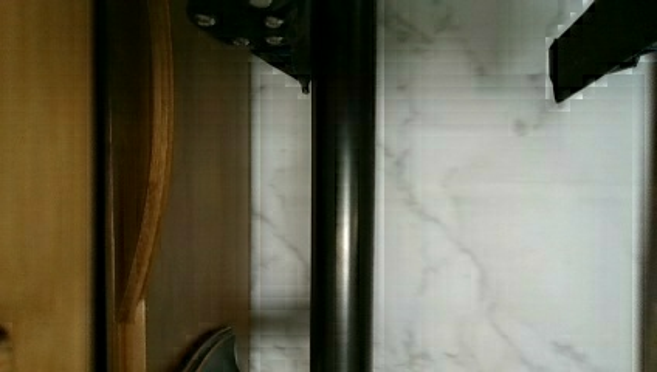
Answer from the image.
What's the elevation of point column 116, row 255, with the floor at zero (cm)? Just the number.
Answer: 11.9
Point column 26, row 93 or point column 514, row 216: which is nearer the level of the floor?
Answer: point column 514, row 216
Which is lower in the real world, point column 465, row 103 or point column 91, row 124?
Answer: point column 465, row 103
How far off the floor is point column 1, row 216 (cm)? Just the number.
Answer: 12.6
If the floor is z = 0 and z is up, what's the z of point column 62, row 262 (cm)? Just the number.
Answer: 12.6
